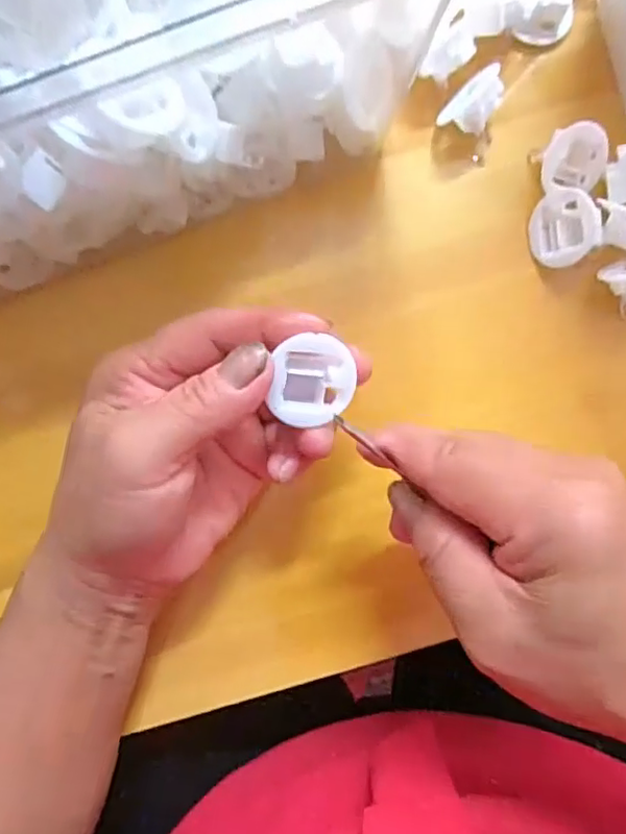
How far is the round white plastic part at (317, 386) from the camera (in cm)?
21.9
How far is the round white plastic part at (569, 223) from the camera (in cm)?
27.6
